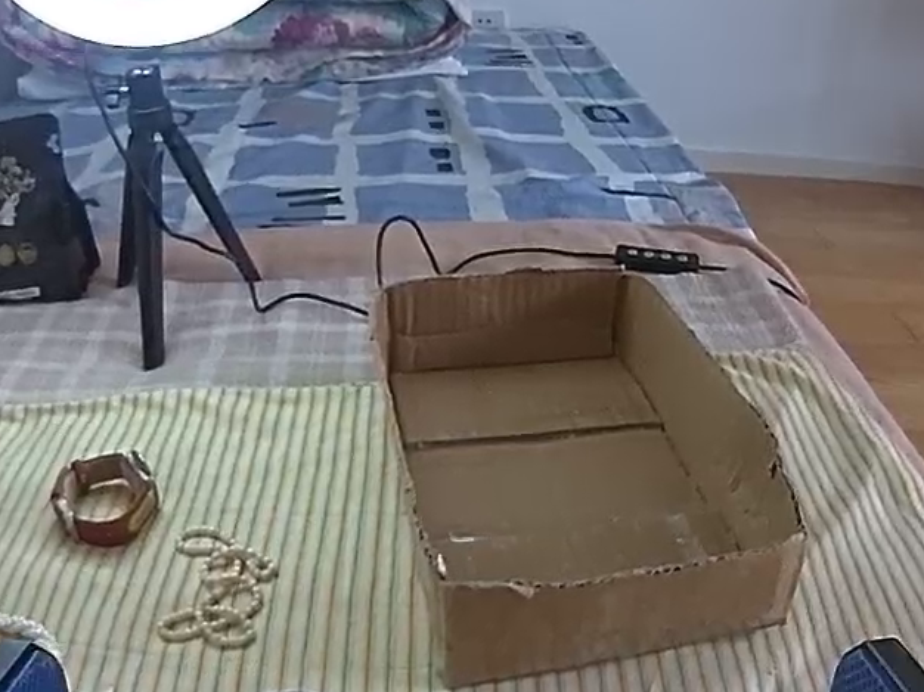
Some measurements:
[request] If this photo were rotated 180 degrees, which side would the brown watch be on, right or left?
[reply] right
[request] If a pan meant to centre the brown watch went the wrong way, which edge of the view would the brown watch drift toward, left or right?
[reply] left
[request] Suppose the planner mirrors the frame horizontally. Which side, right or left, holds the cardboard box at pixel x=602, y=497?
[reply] left
